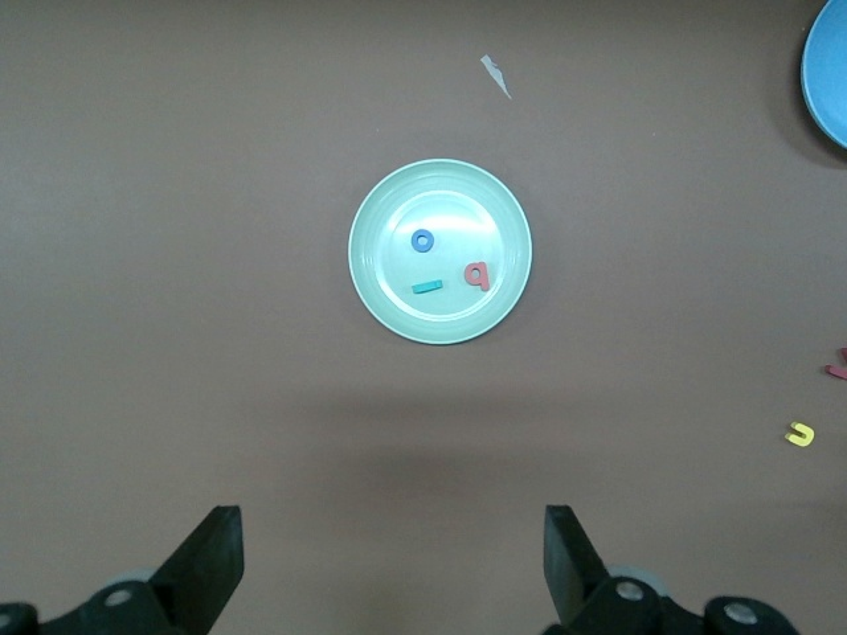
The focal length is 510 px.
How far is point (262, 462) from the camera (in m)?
0.609
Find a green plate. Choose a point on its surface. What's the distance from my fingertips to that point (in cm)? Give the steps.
Where the fingertips would meet: at (395, 517), depth ~ 16.4 cm
Green plate: at (440, 234), depth ~ 57.0 cm
Ahead = object depth - fingertip depth = 57.0 - 16.4 = 40.6 cm
Right of the fingertips ~ 2.4 cm
Down from the fingertips ~ -16.1 cm
Straight-line distance = sqrt(ahead**2 + right**2 + down**2) = sqrt(40.6**2 + 2.4**2 + (-16.1)**2) = 43.7 cm
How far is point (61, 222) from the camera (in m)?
0.595
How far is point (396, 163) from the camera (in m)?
0.570
